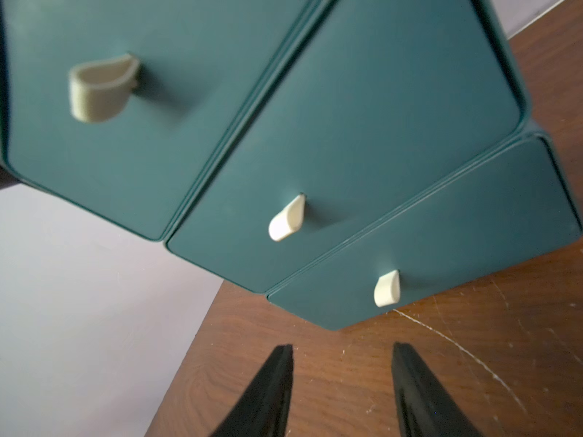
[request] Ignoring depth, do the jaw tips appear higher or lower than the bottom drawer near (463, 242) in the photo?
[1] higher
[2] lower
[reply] [2]
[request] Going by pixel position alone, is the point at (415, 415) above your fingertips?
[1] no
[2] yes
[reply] [1]
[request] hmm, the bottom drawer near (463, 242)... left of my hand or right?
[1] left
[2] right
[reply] [2]
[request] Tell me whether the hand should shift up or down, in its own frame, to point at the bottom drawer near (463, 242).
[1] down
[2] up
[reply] [2]
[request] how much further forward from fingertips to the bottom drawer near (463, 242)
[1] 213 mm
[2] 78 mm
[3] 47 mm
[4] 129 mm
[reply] [3]
